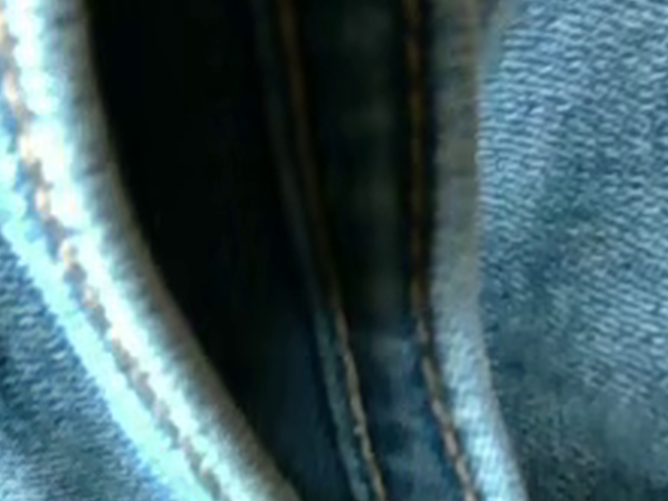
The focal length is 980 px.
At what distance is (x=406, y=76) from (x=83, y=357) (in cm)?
3.0

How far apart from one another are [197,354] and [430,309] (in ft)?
0.06

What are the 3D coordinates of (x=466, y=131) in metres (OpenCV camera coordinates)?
(0.008, -0.008, 0.066)

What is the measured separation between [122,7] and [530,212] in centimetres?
3.2

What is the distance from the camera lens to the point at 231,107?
0.07 metres

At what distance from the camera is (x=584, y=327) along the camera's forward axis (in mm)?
75

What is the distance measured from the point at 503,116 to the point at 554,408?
0.080ft

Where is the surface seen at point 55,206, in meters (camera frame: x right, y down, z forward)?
(-0.018, -0.003, 0.061)

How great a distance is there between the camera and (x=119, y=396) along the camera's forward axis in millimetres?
69

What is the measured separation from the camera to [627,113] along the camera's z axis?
0.07m

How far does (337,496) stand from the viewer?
78mm

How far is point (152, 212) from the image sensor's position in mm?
71

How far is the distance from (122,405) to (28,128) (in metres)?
0.02

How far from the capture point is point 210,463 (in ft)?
0.23

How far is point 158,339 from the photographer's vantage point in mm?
66

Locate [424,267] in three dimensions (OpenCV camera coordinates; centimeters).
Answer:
(0.6, 0.1, 6.9)

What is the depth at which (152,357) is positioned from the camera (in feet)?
0.22

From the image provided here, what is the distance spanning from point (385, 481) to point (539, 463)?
13 mm
